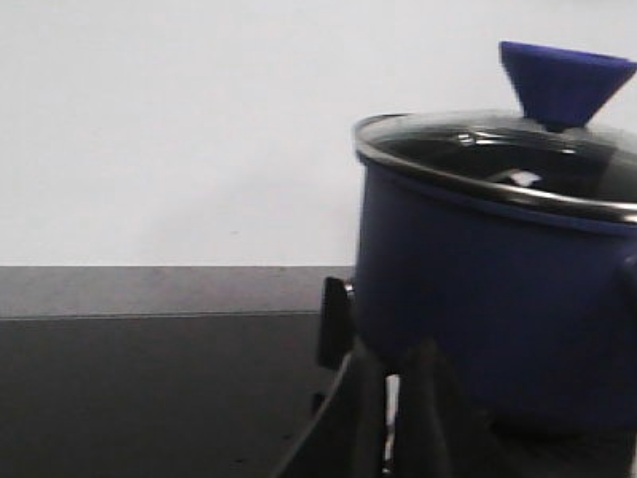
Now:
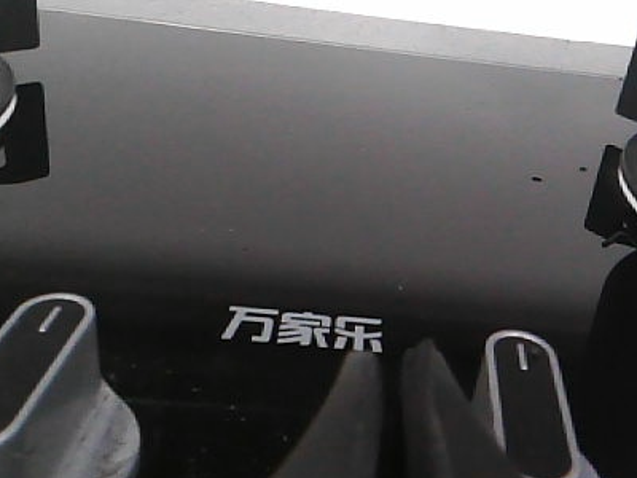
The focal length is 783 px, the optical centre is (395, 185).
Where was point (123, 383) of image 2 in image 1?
out of view
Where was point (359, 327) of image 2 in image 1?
out of view
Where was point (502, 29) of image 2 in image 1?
[217, 265]
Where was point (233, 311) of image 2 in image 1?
out of view
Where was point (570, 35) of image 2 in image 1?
[284, 263]
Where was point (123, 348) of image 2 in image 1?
out of view
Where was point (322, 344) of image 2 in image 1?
out of view
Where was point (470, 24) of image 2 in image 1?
[185, 264]
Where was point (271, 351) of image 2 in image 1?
out of view
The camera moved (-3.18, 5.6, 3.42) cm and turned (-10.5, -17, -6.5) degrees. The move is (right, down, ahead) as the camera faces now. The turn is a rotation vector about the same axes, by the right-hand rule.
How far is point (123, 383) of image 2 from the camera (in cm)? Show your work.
Match in image 1: out of view, so can't triangulate
Estimated depth: about 20.8 cm
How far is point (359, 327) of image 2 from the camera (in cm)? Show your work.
Match in image 1: out of view, so can't triangulate
Estimated depth: about 24.0 cm
